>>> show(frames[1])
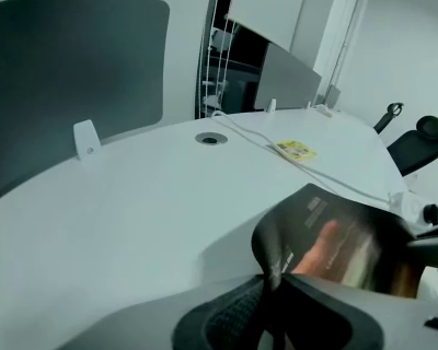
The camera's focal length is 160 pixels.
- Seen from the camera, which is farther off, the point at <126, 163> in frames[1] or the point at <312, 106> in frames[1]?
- the point at <312, 106> in frames[1]
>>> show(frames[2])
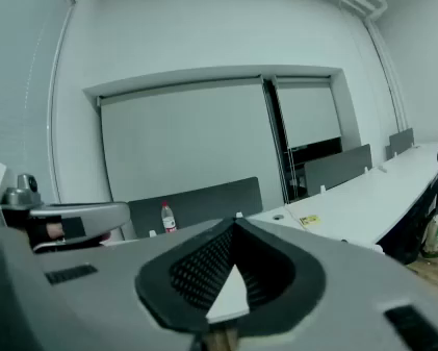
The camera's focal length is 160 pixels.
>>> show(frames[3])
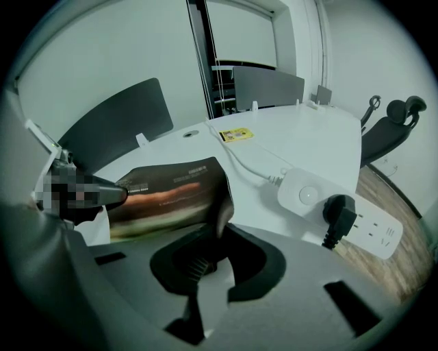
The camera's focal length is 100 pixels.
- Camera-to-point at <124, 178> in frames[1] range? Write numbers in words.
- two hundred thirty millimetres
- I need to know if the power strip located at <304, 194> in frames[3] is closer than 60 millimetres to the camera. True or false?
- false
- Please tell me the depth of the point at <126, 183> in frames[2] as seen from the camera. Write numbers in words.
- one thousand forty-seven millimetres
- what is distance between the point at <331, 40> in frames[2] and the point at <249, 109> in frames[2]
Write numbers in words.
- one thousand two hundred forty-six millimetres
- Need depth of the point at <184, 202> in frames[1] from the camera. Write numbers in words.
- one hundred ninety-seven millimetres
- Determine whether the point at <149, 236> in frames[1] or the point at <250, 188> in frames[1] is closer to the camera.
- the point at <149, 236> in frames[1]
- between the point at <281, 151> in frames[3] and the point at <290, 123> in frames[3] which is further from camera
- the point at <290, 123> in frames[3]
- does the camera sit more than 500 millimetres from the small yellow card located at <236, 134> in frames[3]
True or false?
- false
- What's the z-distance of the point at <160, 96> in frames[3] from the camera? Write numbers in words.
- three hundred twenty-seven millimetres
